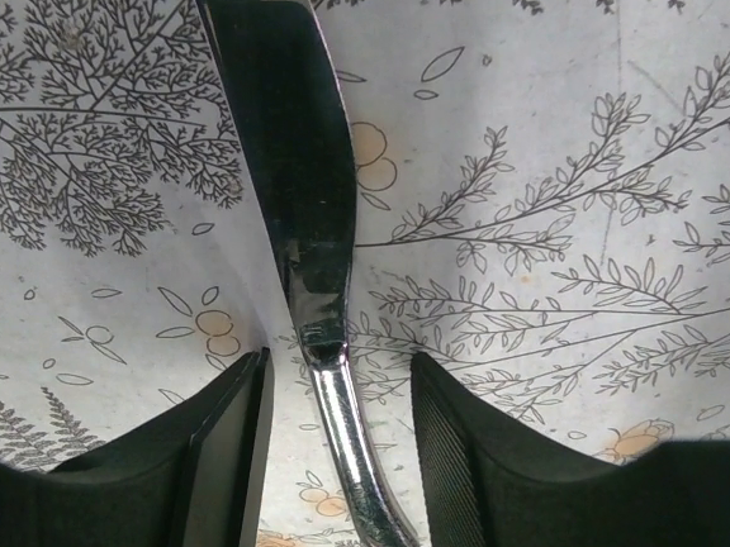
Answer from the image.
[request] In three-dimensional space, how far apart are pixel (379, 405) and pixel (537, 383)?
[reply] The distance is about 0.046 meters.
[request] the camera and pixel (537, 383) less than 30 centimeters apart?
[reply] yes
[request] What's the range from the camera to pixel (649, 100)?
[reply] Maybe 0.110 meters.
